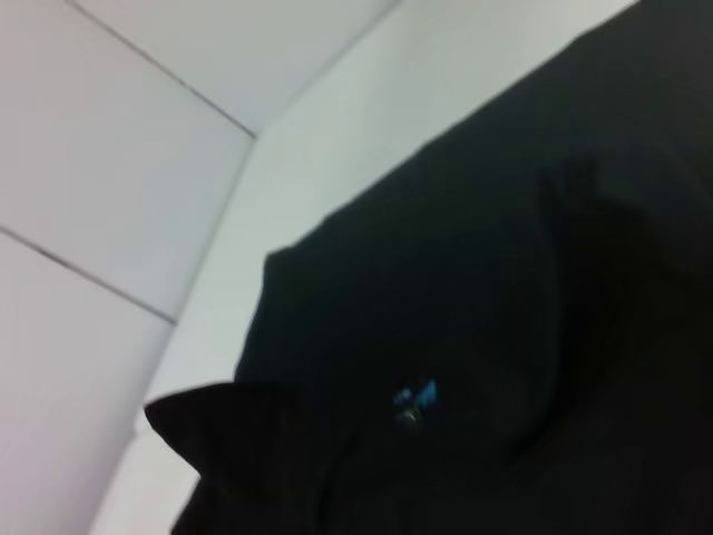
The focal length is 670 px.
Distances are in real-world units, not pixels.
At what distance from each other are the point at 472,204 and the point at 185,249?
626 mm

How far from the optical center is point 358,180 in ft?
2.428

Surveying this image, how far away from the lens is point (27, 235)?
0.893 m

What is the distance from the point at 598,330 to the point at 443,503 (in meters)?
0.129

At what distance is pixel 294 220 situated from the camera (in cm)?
83.3

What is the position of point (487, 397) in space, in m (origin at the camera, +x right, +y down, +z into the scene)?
(0.073, 0.075, 0.397)

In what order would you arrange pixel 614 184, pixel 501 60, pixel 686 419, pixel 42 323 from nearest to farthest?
pixel 686 419, pixel 614 184, pixel 501 60, pixel 42 323

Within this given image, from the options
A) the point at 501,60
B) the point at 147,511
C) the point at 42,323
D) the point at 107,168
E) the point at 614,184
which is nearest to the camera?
the point at 614,184

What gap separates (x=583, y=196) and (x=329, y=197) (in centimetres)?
46.2

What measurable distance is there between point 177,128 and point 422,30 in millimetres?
458

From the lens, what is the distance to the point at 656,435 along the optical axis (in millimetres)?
301

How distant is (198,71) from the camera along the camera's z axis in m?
1.090

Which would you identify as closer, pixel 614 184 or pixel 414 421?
pixel 614 184

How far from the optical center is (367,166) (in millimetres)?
739

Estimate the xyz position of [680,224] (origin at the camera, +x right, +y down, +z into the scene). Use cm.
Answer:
(14.5, -2.1, 31.2)

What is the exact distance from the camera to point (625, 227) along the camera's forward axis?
334 millimetres

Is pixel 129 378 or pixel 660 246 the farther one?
pixel 129 378

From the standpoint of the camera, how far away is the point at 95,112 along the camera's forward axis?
3.286ft

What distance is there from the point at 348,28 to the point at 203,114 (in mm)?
296

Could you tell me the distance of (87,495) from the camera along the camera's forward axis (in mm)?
848

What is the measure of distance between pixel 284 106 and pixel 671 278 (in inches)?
35.16

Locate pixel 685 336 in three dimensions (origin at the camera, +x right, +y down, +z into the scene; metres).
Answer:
(0.148, 0.030, 0.312)

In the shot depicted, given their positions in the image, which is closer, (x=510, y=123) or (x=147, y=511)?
(x=510, y=123)
